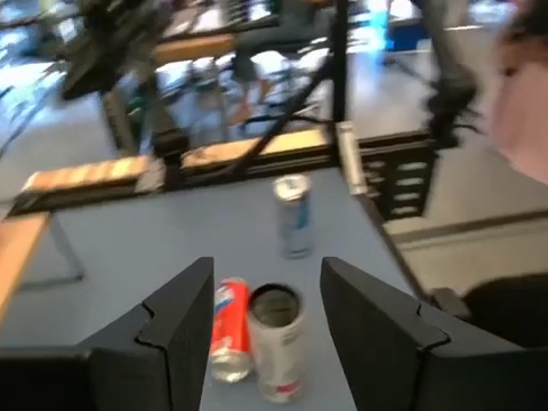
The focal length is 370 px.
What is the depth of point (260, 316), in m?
0.352
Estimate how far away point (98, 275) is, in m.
0.626
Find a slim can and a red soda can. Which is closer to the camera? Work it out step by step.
Slim can: at (276, 304), depth ≈ 35.8 cm
Red soda can: at (231, 357), depth ≈ 42.0 cm
Comparison: 35.8 < 42.0
Closer: slim can
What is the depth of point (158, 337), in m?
0.061
